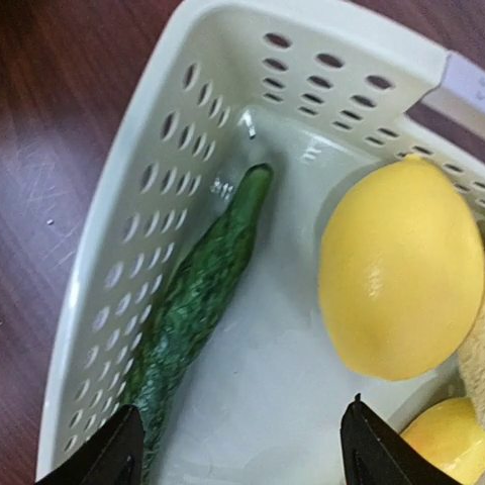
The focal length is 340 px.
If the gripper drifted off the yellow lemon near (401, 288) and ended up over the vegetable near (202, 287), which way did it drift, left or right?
left
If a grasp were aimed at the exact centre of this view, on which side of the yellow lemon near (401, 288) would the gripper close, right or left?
left
